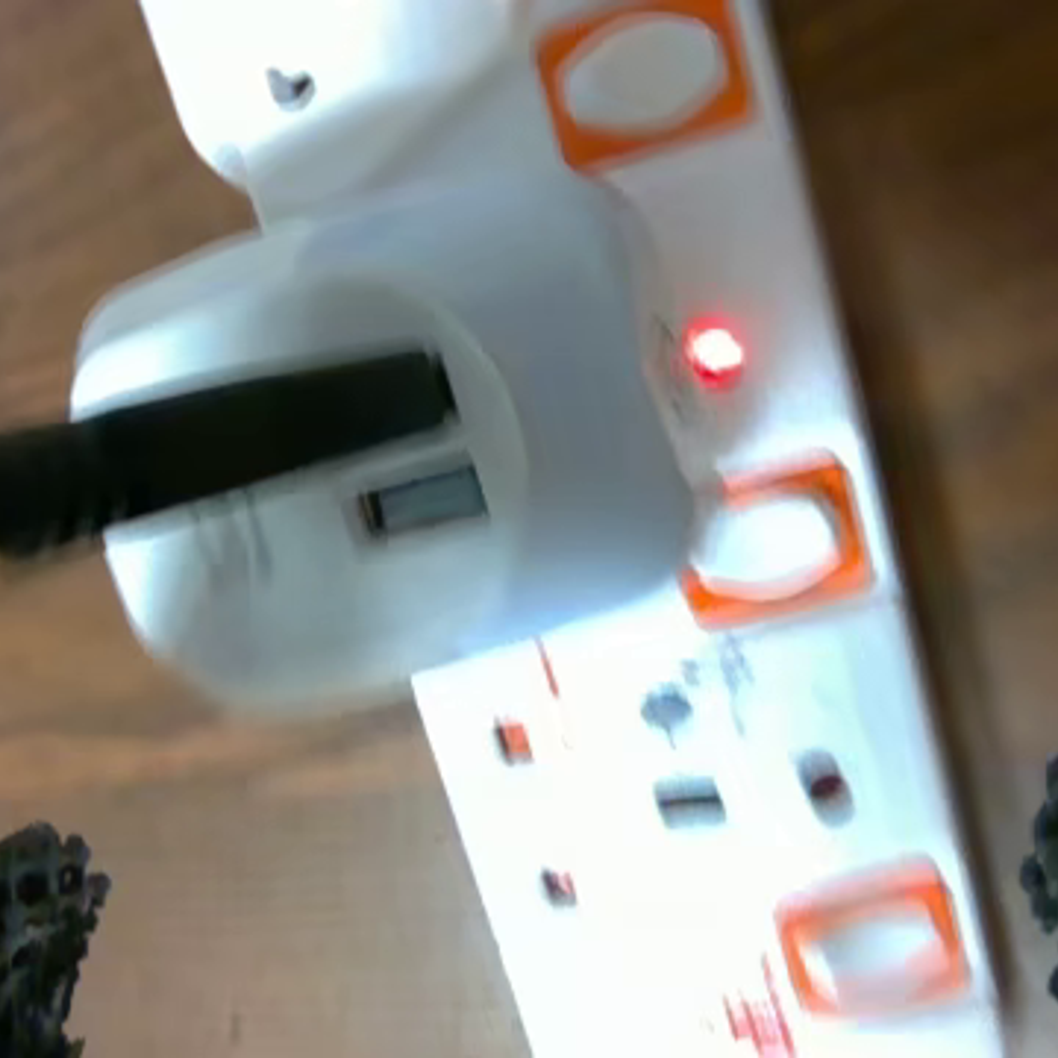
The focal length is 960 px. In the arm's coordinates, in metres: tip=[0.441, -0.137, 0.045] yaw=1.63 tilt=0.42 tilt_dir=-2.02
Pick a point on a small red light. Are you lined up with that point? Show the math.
Small red light: at (715, 351)
Going straight down, the gripper lands at: (612, 739)
Offset right in the picture ≈ 0.011 m
Offset up in the picture ≈ 0.049 m
Picture right, in the arm's axes = (cos(yaw), sin(yaw)) = (cos(1.63), sin(1.63)) = (-0.059, 0.998)
Picture up, in the arm's axes = (-sin(yaw), cos(yaw)) = (-0.998, -0.059)
Move = offset right · picture right + offset up · picture up = 0.011 · (-0.059, 0.998) + 0.049 · (-0.998, -0.059) = (-0.050, 0.008) m
New position = tip + move = (0.441, -0.137) + (-0.050, 0.008) = (0.391, -0.129) m
Length of the move = √((-0.050)² + 0.008²) = 0.051 m
Lined up (within 0.02 m)? 0.051 ≥ 0.02, so no
